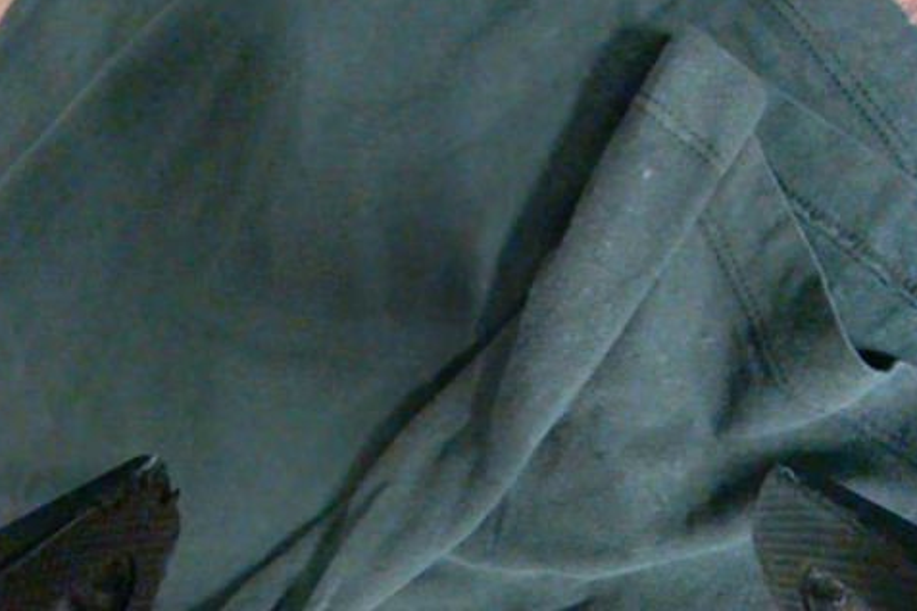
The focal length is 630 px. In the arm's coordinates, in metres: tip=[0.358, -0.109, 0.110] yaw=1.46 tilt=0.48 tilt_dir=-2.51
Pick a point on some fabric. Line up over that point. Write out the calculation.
Fabric: pixel (491, 227)
Where the gripper would land: (577, 354)
Offset right in the image ≈ -0.032 m
Offset up in the image ≈ 0.038 m
Image right, in the arm's axes = (cos(yaw), sin(yaw)) = (cos(1.46), sin(1.46)) = (0.111, 0.994)
Image up, in the arm's axes = (-sin(yaw), cos(yaw)) = (-0.994, 0.111)
Move = offset right * image right + offset up * image up = -0.032 * (0.111, 0.994) + 0.038 * (-0.994, 0.111) = (-0.041, -0.028) m
Goal = tip + move = (0.358, -0.109) + (-0.041, -0.028) = (0.317, -0.137) m
Length of the move = sqrt((-0.041)^2 + (-0.028)^2) = 0.050 m
Already lined up (within 0.02 m)? 0.050 >= 0.02, so no
